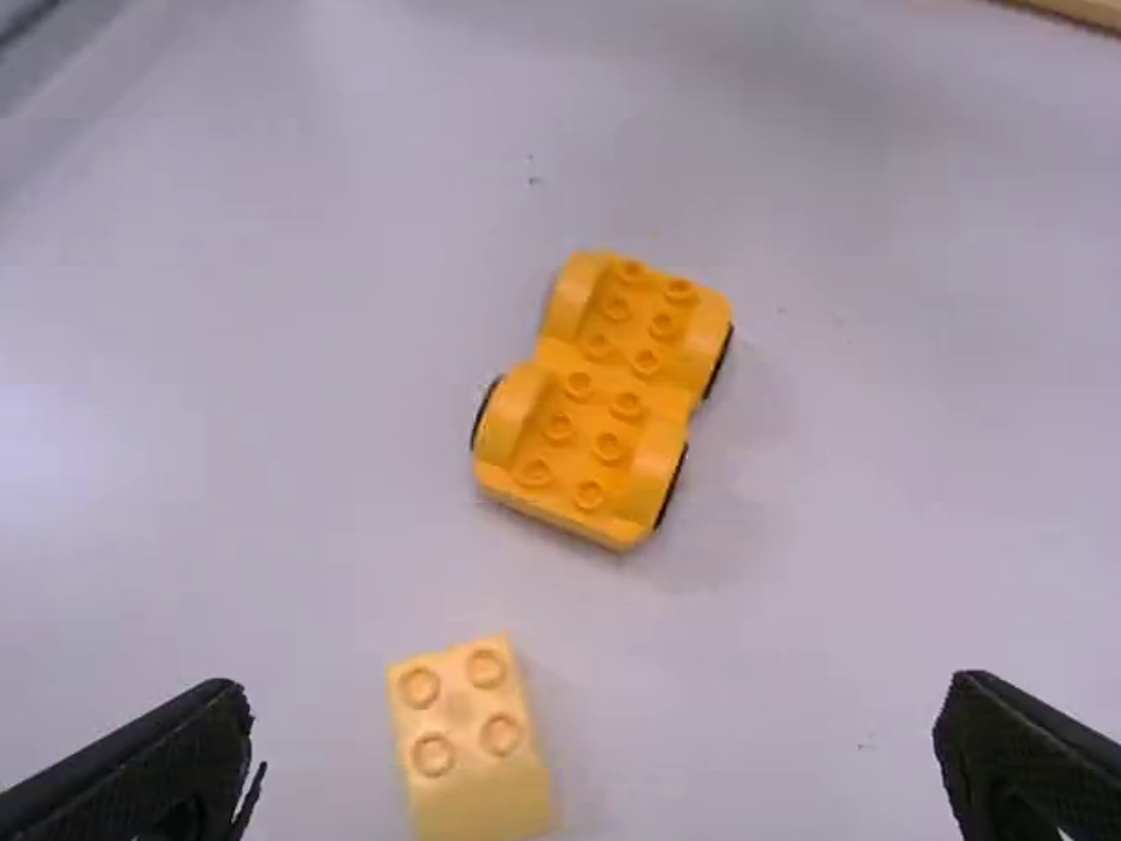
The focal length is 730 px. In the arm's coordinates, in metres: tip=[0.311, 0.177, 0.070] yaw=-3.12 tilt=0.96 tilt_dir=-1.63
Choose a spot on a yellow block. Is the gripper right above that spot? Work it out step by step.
Yellow block: pixel (478, 795)
Spot straight below the gripper: (557, 777)
Error right in the picture ≈ -0.019 m
Error up in the picture ≈ -0.005 m
Picture right, in the arm's axes = (cos(yaw), sin(yaw)) = (cos(-3.12), sin(-3.12)) = (-1.000, -0.022)
Picture up, in the arm's axes = (-sin(yaw), cos(yaw)) = (0.022, -1.000)
Move = error right * picture right + error up * picture up = -0.019 * (-1.000, -0.022) + (-0.005) * (0.022, -1.000) = (0.019, 0.005) m
Target = tip + move = (0.311, 0.177) + (0.019, 0.005) = (0.330, 0.182) m
Distance to move = sqrt(0.019^2 + 0.005^2) = 0.01965 m
Lined up (within 0.02 m)? 0.01965 < 0.02, so yes
